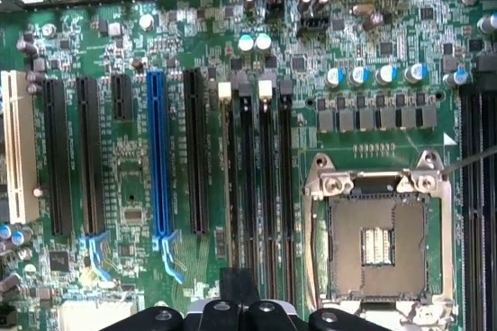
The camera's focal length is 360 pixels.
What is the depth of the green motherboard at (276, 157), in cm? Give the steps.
Physical size ~ 23.8 cm
Opposite edges: (35, 159), (459, 156)
Apparent size = sqrt((459 - 35)**2 + (159 - 156)**2) = 424 px
Distance = focal length * physical size / apparent size = 360 * 23.8 / 424 = 20.2 cm
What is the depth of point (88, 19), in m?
0.205
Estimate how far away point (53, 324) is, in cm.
21.5
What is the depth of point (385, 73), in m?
0.180
